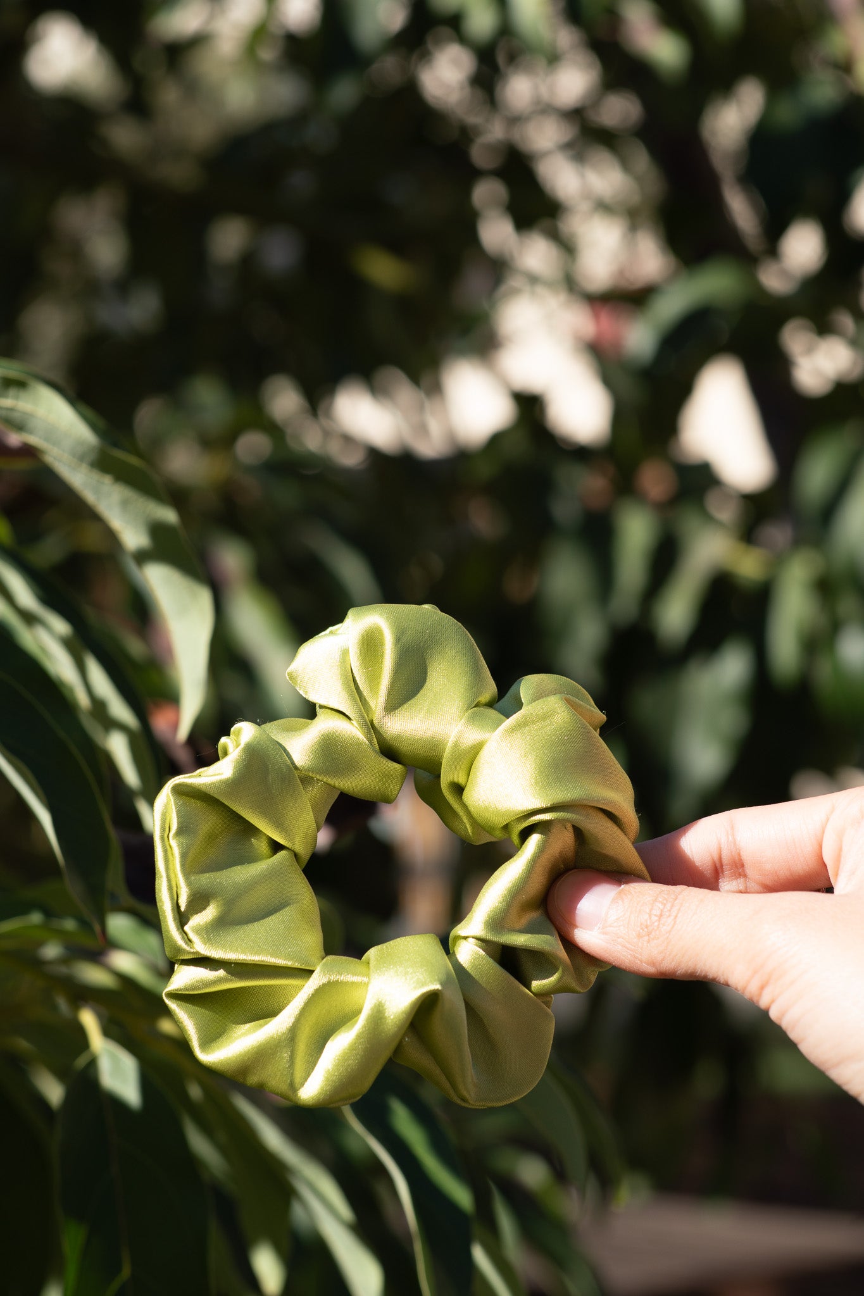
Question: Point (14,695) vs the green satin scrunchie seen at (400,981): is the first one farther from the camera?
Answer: yes

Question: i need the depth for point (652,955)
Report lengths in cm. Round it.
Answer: Point (652,955) lies at roughly 40 centimetres from the camera.

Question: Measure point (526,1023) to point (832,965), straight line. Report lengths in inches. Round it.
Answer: The Euclidean distance from point (526,1023) to point (832,965) measures 3 inches.

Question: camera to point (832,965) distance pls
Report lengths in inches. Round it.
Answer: Point (832,965) appears at a camera distance of 15 inches.

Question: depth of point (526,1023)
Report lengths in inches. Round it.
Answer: In this image, the depth of point (526,1023) is roughly 16 inches.

